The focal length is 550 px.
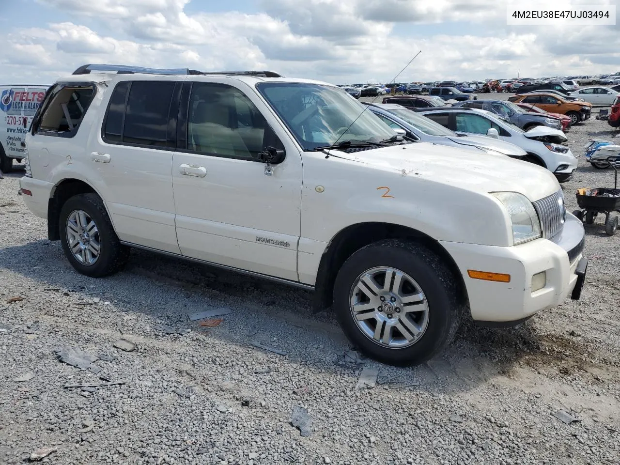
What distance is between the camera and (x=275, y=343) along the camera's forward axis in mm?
4238

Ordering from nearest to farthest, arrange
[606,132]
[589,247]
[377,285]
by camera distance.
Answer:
[377,285]
[589,247]
[606,132]

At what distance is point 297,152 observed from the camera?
13.2 feet

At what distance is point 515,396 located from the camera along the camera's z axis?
11.4ft

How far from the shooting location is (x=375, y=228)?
3.99 meters

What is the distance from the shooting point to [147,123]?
195 inches

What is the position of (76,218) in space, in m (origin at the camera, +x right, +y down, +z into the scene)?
(-2.36, -0.14, 5.60)

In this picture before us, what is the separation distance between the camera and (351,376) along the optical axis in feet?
12.2

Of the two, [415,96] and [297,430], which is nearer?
[297,430]

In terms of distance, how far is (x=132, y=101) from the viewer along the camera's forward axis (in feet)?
16.6

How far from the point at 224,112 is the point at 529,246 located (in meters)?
2.53

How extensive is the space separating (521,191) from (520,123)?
17.8m

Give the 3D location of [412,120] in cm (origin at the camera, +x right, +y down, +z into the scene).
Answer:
(185, -202, 996)

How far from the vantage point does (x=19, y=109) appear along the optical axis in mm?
12570

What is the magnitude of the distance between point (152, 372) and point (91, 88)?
3118 mm

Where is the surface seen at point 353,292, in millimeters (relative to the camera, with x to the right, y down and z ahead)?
(306, 417, 3857)

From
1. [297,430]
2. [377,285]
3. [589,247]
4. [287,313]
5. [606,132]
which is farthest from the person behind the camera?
[606,132]

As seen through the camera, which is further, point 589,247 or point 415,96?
point 415,96

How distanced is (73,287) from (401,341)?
336cm

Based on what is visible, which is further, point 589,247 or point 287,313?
point 589,247

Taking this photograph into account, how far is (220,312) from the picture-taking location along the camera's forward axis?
482cm

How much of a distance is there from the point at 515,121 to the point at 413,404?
18.7 m

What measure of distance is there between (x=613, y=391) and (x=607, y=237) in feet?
14.7
